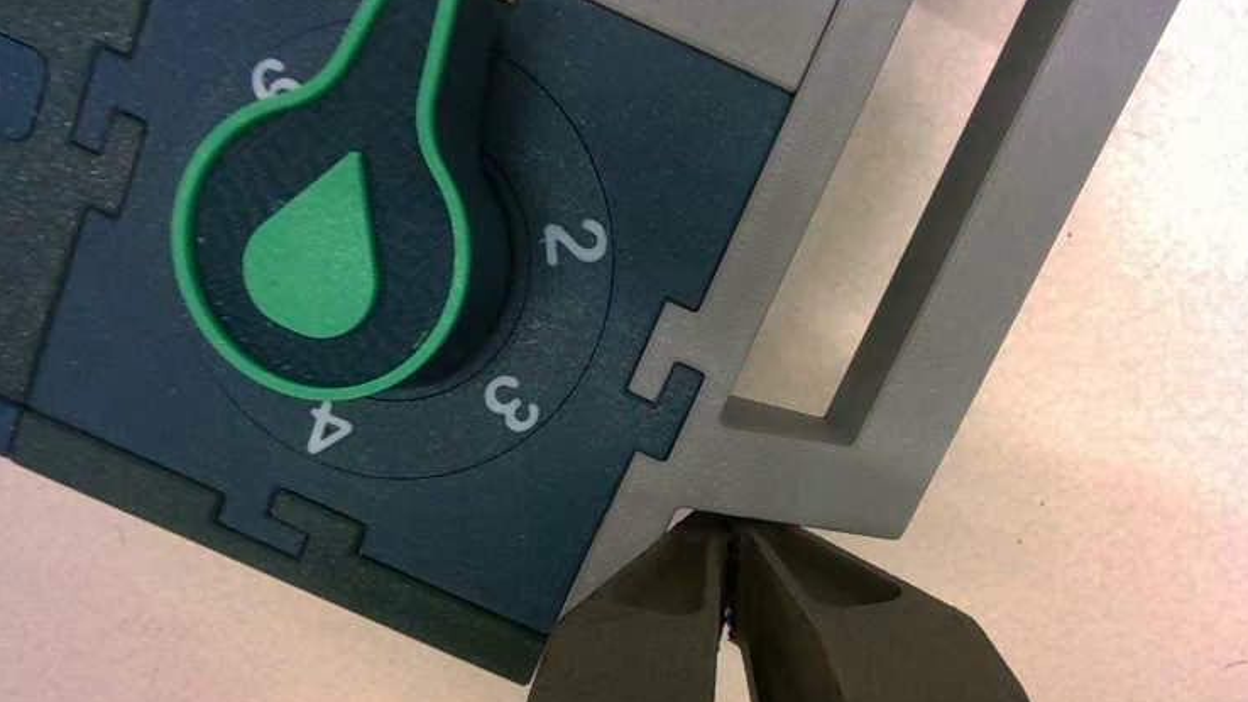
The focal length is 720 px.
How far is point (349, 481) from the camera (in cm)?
11.9
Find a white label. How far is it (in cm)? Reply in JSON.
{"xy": [558, 241], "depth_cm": 10.9}
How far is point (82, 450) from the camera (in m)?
0.121
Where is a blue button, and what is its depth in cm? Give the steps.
Location: (7, 63)
Edge pixels: (7, 38), (7, 137)
Span in pixels = 137 - 38 = 99 px
Physical span ≈ 1.4 cm
Depth = focal length * physical span / span in pixels = 720 * 1.4 / 99 = 10.2 cm
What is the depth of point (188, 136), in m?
0.109
